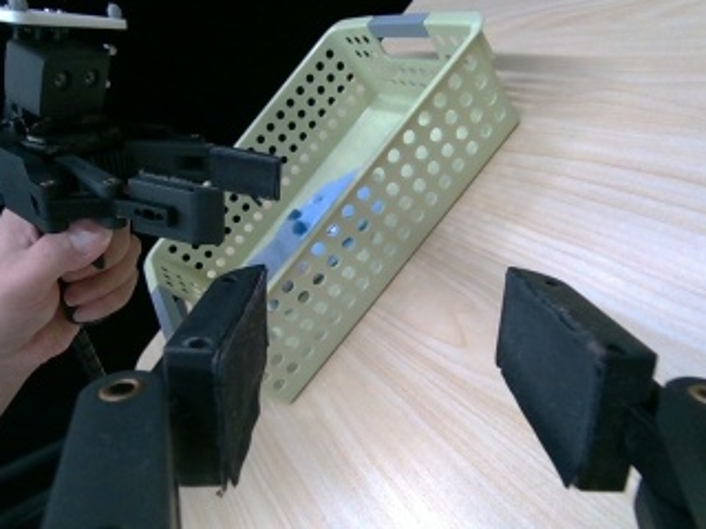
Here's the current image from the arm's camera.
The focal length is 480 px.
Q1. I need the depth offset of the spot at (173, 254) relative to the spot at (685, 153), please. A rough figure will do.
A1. In this image, the spot at (173, 254) is behind the spot at (685, 153) by roughly 201mm.

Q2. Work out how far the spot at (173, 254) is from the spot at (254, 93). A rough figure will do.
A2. The real-world distance between the spot at (173, 254) and the spot at (254, 93) is approximately 481mm.

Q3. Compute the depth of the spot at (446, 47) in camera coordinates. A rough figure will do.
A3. In camera coordinates, the spot at (446, 47) has a depth of 343mm.

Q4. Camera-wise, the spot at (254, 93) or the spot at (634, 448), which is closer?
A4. Of the spot at (254, 93) and the spot at (634, 448), nearest the camera position is the spot at (634, 448).

